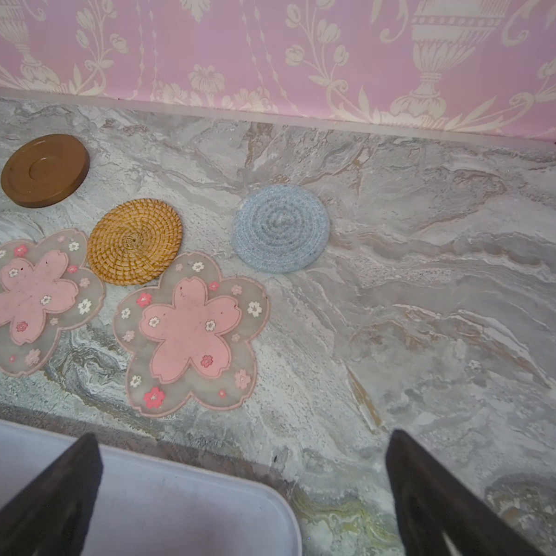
Q1. As seen from the camera, a string stretched from the gripper to the brown disc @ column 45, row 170 would run in which direction, left or right?
A1. left

Q2. Were the photo reflected across its vertical midline, where would the flower coaster @ column 187, row 323 end up, right or left?
A2. right

Q3. If this photo were flipped top-to-bottom, on which side of centre would the brown disc be: left or right?
A3. left

